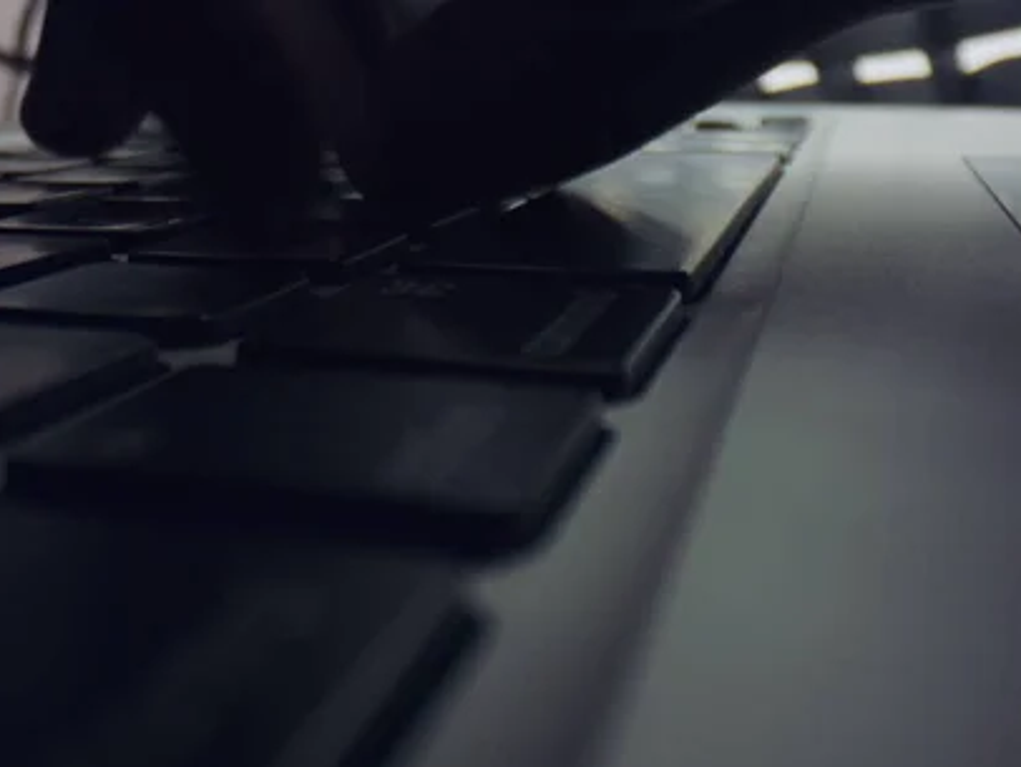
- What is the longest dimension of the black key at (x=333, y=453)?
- roughly 16 millimetres
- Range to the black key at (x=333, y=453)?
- roughly 62 millimetres
